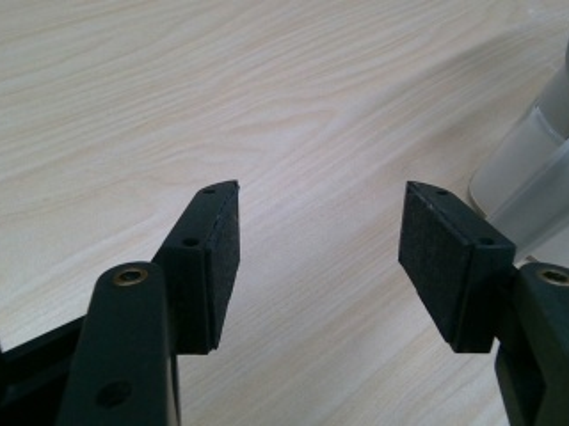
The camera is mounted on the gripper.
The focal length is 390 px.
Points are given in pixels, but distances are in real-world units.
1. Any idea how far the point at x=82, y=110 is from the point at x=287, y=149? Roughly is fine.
12 cm
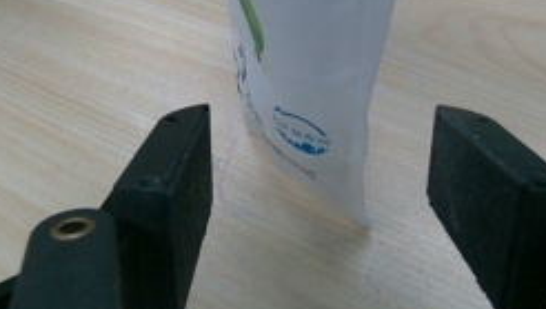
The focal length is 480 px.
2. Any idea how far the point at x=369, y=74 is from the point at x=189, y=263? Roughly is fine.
5 cm
